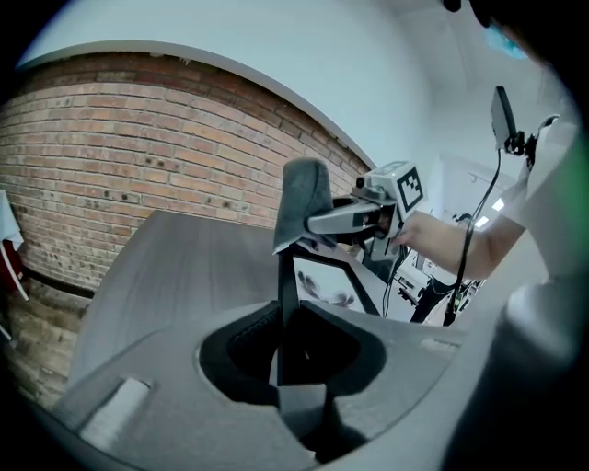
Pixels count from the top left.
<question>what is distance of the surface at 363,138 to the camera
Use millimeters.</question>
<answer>That's 717 mm.</answer>
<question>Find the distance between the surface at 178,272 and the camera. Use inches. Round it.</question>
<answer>Approximately 12 in.</answer>
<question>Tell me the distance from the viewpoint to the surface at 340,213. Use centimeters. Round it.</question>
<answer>The surface at 340,213 sits about 18 cm away.</answer>
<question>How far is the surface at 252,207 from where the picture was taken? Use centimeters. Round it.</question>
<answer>I'd estimate 76 cm.</answer>
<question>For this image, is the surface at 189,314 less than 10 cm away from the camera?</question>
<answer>No</answer>
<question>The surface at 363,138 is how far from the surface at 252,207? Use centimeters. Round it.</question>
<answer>~81 cm</answer>
